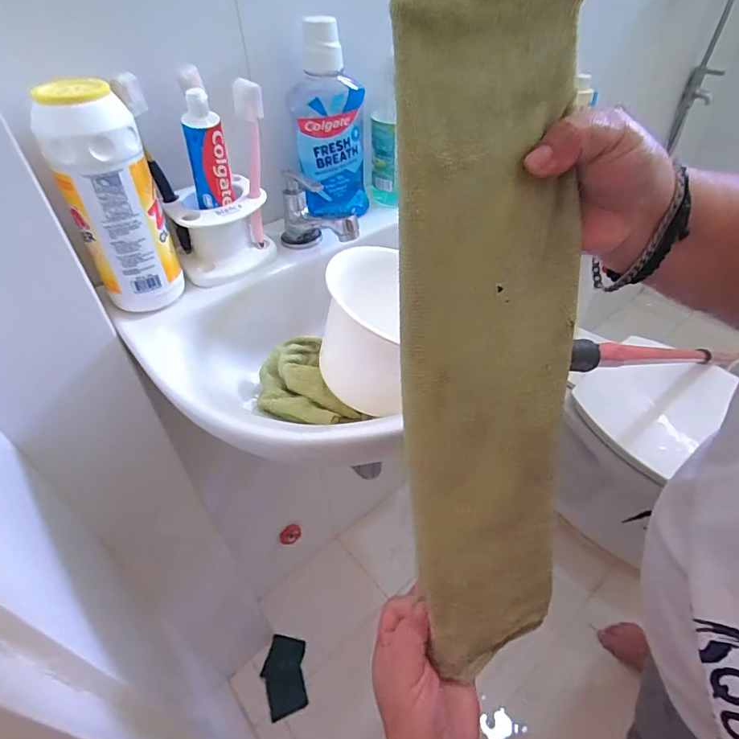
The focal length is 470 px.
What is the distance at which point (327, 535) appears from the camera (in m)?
1.160

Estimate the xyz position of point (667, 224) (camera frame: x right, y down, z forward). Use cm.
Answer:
(16.5, -8.0, 25.0)

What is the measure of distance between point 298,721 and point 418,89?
3.724 feet

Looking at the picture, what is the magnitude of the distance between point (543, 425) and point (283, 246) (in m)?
0.391

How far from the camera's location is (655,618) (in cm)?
34.6

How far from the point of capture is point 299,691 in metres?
0.964

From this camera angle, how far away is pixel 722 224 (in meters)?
0.259

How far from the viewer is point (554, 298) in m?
0.256

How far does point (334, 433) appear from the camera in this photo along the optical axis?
37.2 centimetres

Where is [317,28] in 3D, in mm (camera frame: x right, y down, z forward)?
(-53, -347, 457)

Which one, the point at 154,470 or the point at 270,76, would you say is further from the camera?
the point at 154,470

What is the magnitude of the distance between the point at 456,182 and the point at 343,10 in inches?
24.30

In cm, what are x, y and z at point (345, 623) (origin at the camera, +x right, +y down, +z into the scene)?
(-5.4, 57.6, 109.4)

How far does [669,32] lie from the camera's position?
1.039 metres

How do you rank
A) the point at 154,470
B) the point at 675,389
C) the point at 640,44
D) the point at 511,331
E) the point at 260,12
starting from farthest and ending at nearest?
the point at 640,44
the point at 675,389
the point at 154,470
the point at 260,12
the point at 511,331

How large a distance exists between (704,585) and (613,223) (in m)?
0.189

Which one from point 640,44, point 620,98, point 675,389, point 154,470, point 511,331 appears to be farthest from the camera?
point 620,98

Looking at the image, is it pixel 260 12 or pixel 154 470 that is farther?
pixel 154 470

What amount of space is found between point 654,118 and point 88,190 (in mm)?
1485

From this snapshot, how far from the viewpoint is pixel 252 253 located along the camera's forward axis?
0.537 metres

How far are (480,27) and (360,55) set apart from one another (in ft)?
2.166

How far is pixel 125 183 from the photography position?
1.290ft

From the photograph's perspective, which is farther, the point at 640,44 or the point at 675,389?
the point at 640,44
